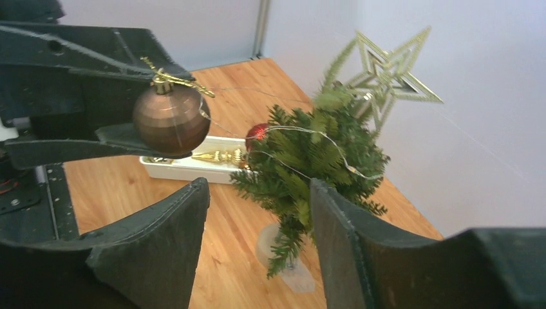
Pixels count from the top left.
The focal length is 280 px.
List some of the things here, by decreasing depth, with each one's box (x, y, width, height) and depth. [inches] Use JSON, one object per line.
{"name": "gold ornament", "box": [191, 148, 56, 21], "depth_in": 26.1}
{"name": "small green christmas tree", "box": [231, 41, 159, 236], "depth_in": 12.1}

